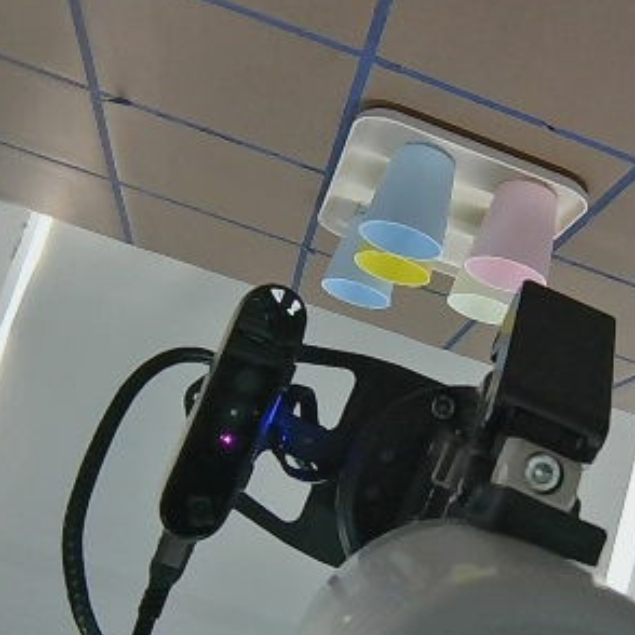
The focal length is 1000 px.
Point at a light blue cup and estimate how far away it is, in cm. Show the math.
Pixel: (409, 212)
Opposite edges: (396, 254), (432, 145)
Size in the image = sqrt((432 - 396)^2 + (254 - 145)^2) = 115 px
True size ≈ 10.0 cm
Distance = focal length * true size / size in the image = 1000 * 10.0 / 115 = 87.0 cm
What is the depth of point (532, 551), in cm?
16.6
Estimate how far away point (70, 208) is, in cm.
134.0
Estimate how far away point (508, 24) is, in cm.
68.5
